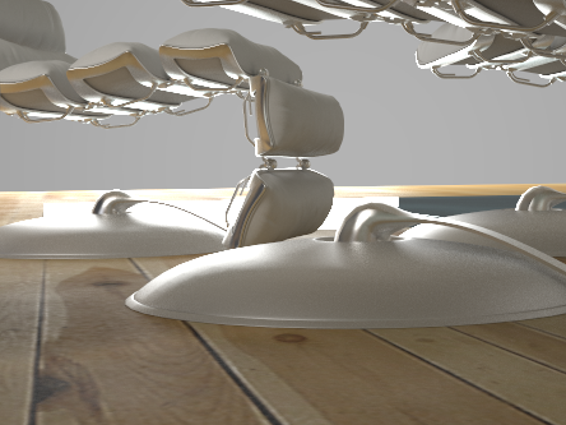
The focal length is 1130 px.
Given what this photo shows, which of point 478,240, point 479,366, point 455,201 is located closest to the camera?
point 479,366

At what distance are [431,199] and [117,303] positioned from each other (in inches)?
142

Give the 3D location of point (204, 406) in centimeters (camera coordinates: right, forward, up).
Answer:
(-5, 74, -12)

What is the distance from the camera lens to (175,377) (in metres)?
0.84

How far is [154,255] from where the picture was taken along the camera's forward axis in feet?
6.43

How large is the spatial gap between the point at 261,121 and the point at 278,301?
76cm

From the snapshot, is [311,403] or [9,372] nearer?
[311,403]

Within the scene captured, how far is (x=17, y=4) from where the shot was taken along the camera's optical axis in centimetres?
225

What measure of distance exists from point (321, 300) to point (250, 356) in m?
0.19

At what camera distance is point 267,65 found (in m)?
2.08

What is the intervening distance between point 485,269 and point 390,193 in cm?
482

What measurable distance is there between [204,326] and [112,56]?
90cm

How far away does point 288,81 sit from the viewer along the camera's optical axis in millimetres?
2251

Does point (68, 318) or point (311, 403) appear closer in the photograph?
point (311, 403)

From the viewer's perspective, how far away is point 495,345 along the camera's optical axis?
3.16 feet

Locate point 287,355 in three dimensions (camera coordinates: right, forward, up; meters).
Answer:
(0.00, 0.93, -0.11)

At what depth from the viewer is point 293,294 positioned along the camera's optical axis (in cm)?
112

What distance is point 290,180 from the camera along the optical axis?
2036 mm

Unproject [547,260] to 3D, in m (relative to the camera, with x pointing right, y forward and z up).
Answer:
(0.29, 1.24, -0.05)

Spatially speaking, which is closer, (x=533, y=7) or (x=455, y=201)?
(x=533, y=7)

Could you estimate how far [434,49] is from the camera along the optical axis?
2184 millimetres

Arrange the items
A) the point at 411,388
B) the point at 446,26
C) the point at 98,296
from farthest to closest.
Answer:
the point at 446,26, the point at 98,296, the point at 411,388

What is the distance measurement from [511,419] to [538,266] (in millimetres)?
589
